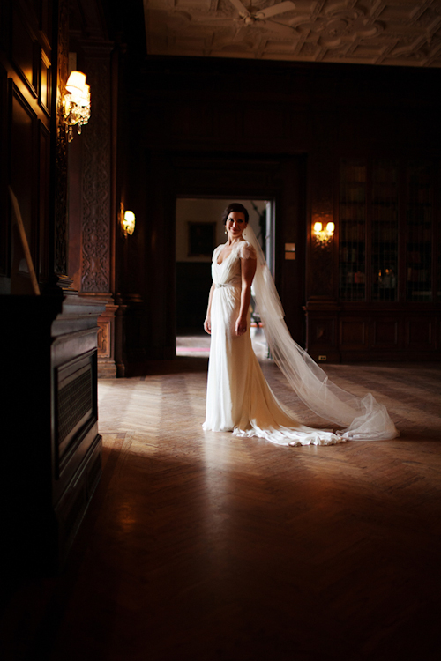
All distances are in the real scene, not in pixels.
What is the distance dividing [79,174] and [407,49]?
19.3 ft

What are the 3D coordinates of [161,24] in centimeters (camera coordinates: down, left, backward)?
(-470, 90, -713)

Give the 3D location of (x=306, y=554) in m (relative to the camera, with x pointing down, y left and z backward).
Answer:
(0.82, -0.31, -1.70)

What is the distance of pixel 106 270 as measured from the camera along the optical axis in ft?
20.8

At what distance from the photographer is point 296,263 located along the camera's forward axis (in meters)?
8.64

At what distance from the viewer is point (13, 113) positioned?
2.45 m

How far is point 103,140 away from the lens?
6309mm

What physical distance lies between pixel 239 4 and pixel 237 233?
4.84 meters

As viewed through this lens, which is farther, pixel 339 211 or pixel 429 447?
pixel 339 211

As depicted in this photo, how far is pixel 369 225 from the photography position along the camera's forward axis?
8.61 metres

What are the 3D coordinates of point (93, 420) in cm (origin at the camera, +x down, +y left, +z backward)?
(49, 68, -251)

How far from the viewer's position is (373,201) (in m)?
8.65

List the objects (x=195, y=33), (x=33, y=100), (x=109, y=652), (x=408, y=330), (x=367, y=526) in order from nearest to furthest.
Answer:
(x=109, y=652) → (x=367, y=526) → (x=33, y=100) → (x=195, y=33) → (x=408, y=330)

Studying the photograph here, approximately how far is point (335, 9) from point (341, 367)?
17.8 feet

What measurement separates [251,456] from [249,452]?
0.09 metres

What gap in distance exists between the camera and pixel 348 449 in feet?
10.1

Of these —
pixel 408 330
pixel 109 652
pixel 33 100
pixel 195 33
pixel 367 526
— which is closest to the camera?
pixel 109 652

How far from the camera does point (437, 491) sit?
2.36 m

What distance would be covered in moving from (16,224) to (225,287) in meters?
1.94

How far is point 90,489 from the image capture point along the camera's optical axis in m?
2.20

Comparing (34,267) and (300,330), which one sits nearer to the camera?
(34,267)

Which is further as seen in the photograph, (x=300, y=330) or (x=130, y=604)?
(x=300, y=330)

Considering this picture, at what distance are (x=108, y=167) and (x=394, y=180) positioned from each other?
17.7ft
